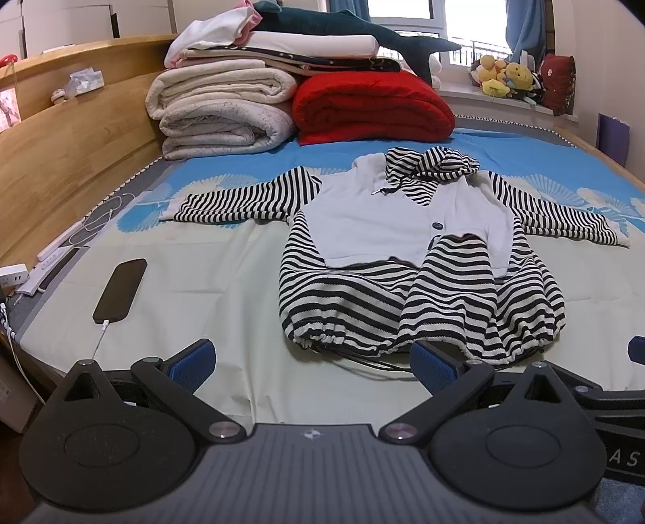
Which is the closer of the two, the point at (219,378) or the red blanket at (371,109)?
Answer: point at (219,378)
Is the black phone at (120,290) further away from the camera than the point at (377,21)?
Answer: Nope
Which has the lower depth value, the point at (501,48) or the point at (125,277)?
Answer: point at (125,277)
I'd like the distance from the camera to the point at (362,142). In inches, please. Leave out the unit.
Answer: 39.5
